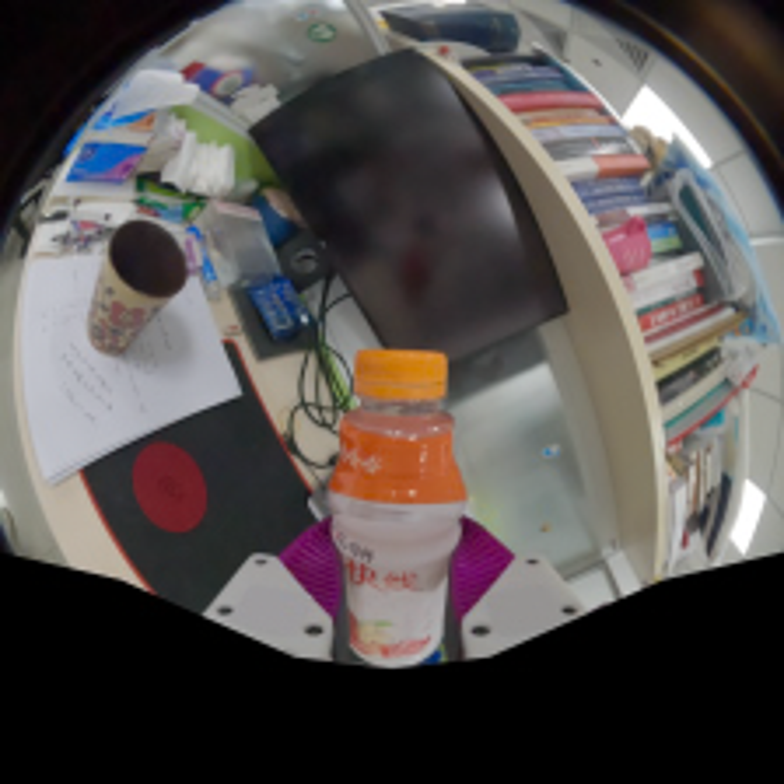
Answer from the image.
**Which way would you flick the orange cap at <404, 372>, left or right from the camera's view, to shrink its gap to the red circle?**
left

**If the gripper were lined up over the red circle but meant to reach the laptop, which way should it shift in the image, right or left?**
right

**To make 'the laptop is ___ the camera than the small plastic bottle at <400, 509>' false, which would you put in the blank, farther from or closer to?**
closer to

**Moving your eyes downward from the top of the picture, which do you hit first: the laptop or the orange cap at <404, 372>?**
the laptop

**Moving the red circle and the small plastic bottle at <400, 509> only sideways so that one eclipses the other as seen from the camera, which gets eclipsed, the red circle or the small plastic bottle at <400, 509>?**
the red circle

